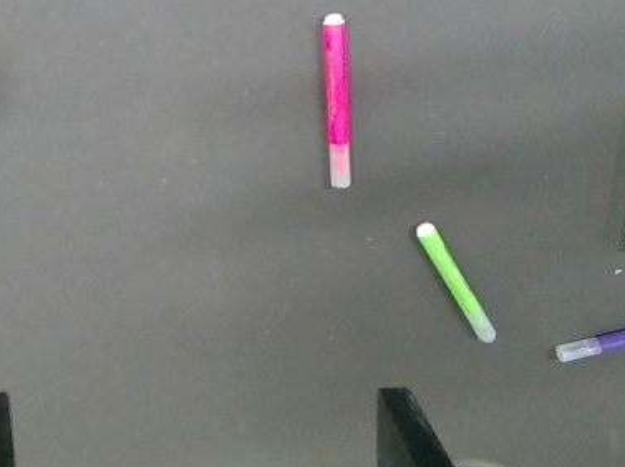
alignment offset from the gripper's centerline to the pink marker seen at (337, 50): Right: 8.3 cm and up: 13.8 cm
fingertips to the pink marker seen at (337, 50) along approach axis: 32.0 cm
